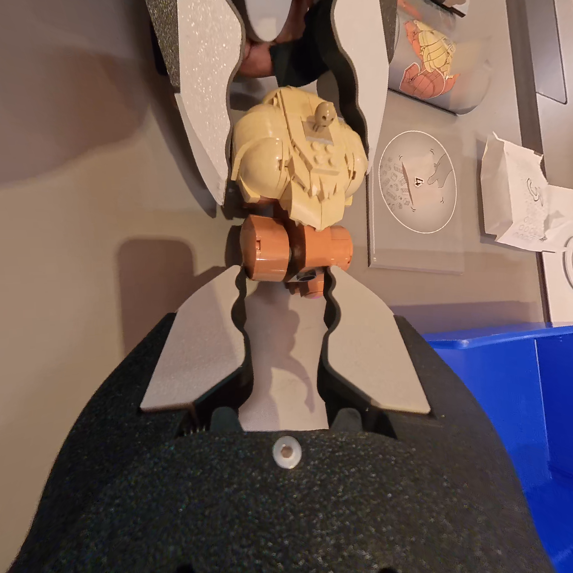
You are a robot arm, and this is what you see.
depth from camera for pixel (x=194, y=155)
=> It's 13.0 cm away.
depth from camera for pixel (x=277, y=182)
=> It's 12.2 cm away.
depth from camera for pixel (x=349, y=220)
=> It's 22.7 cm away.
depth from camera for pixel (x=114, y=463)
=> It's 5.1 cm away.
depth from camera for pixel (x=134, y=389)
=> It's 6.5 cm away.
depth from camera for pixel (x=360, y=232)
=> It's 23.0 cm away.
